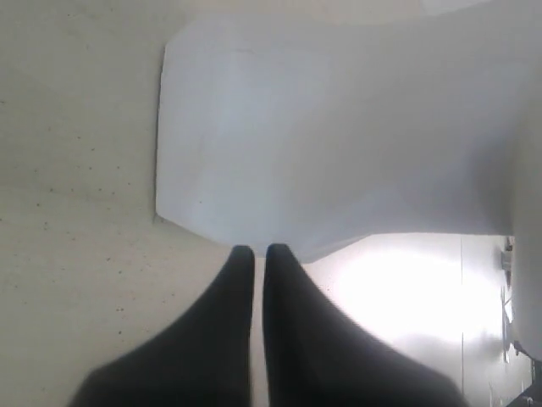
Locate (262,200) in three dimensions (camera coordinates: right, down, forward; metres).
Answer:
(-0.004, 0.008, 0.224)

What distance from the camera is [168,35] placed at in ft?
0.849

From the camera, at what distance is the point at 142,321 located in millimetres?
222

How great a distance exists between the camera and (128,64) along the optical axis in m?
0.232

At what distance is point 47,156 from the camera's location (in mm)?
191

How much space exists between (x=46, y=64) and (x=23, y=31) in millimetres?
16

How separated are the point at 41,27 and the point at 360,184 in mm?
167

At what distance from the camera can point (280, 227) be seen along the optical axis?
22.4 cm

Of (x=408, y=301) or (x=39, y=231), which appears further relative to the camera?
(x=408, y=301)

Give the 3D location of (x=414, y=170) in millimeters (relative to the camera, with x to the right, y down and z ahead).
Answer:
(64, -7, 186)

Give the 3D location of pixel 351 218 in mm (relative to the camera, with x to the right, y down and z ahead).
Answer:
(42, 17, 213)

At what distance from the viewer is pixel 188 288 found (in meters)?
0.250

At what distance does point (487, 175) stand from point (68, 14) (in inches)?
8.16

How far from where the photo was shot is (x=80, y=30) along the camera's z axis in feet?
0.692

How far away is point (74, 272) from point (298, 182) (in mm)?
116

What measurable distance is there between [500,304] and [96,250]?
1205 millimetres

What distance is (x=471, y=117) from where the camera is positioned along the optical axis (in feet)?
0.565

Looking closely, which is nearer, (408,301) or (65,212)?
(65,212)

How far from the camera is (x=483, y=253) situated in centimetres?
102.2

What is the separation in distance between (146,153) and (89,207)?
0.148ft
